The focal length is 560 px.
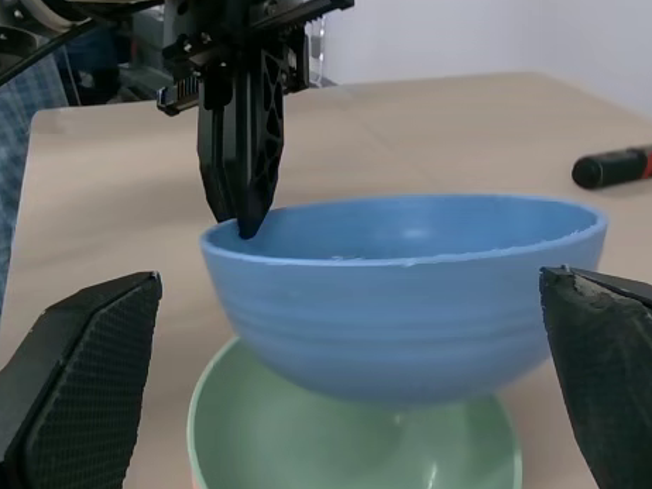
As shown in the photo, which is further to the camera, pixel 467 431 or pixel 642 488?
pixel 467 431

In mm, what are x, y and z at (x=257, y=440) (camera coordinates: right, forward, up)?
(-32, 259, -90)

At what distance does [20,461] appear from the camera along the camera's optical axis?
5.6cm

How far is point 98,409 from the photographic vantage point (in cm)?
7.2

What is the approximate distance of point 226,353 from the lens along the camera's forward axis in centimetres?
24.2

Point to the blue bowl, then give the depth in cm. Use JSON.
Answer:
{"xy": [407, 281], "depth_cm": 15.0}

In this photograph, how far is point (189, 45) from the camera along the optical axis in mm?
233

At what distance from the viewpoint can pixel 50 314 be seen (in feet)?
0.243

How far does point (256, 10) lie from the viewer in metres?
0.225

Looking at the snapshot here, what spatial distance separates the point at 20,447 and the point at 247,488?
0.206m

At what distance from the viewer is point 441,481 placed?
0.261m

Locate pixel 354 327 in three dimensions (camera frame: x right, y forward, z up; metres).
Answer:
(0.008, 0.157, -0.023)

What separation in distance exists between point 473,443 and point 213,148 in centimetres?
17.3

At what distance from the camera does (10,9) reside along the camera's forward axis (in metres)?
0.300

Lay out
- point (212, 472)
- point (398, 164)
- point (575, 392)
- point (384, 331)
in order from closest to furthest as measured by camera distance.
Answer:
point (575, 392) < point (384, 331) < point (212, 472) < point (398, 164)

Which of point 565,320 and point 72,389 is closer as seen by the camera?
point 72,389

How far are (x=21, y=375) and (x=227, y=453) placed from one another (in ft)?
0.637

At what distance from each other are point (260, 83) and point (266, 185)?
4.3cm

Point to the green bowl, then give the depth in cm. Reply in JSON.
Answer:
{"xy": [350, 477], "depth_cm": 27.5}
